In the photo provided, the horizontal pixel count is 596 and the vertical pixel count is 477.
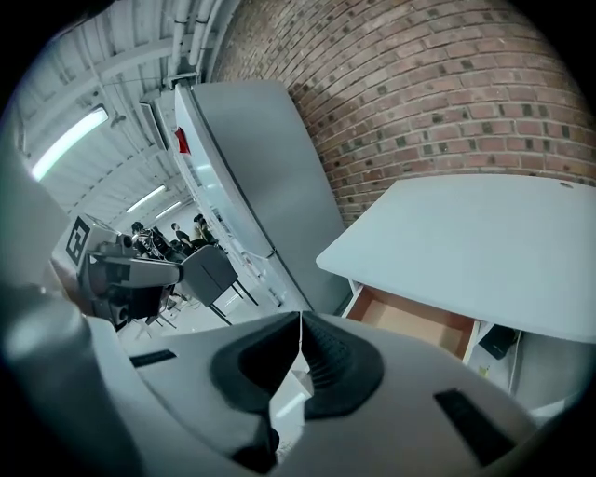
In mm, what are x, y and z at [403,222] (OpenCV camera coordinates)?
(255, -49, 296)

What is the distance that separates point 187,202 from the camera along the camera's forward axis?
4260mm

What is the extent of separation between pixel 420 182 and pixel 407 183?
58 mm

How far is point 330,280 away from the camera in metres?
0.880

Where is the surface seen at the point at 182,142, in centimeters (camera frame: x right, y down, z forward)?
(-58.4, -50.2, 49.0)

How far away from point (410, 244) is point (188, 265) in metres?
1.181

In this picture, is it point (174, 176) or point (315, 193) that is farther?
point (174, 176)

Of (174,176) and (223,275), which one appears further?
(174,176)

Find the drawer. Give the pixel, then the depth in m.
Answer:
(413, 320), 0.290 m

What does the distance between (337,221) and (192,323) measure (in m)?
2.402

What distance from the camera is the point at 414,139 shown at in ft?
1.329

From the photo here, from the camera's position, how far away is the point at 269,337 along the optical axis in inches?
2.75

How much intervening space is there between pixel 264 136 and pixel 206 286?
3.561 feet

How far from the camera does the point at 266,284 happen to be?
1187 millimetres

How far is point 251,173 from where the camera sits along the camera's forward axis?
0.526 meters

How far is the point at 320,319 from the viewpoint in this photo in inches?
3.71

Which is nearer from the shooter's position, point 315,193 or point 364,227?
point 364,227

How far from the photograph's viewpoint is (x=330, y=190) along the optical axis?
81.7 centimetres
